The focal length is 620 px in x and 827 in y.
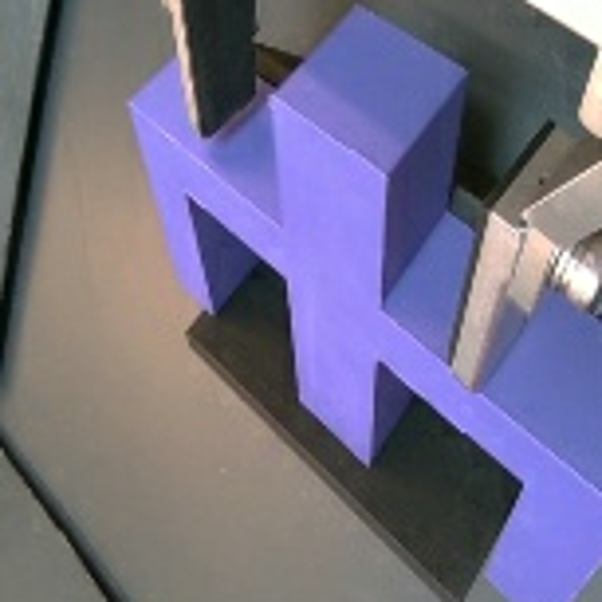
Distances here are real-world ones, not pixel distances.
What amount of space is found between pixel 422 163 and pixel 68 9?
23.7 centimetres

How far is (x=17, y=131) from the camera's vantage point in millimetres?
315

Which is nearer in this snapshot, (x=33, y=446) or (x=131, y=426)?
(x=131, y=426)

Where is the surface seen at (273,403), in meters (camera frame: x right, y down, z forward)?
(-0.010, 0.027, 0.214)

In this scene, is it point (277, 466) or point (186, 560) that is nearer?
point (277, 466)

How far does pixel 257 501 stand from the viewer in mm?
267

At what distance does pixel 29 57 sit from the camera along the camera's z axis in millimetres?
305

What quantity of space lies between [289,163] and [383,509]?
0.312 feet

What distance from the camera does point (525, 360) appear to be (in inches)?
5.45

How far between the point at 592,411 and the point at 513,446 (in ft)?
0.06

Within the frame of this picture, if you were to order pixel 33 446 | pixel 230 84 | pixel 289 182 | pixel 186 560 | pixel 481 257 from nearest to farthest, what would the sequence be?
1. pixel 481 257
2. pixel 289 182
3. pixel 230 84
4. pixel 186 560
5. pixel 33 446

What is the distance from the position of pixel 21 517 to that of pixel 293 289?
0.25 metres

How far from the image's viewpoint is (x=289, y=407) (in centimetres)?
21.3

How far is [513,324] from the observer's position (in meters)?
0.13

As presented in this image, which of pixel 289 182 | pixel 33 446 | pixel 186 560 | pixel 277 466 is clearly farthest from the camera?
pixel 33 446

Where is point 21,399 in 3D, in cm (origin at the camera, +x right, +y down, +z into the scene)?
(-16.4, 4.3, 35.8)

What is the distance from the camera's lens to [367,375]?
167 millimetres

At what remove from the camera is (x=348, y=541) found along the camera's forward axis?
24.3 cm

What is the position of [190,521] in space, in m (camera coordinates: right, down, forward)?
(-0.053, 0.079, 0.291)

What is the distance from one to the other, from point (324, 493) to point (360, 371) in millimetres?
90

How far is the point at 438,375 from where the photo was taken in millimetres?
143

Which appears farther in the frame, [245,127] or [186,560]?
[186,560]

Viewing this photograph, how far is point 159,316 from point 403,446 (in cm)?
13.6
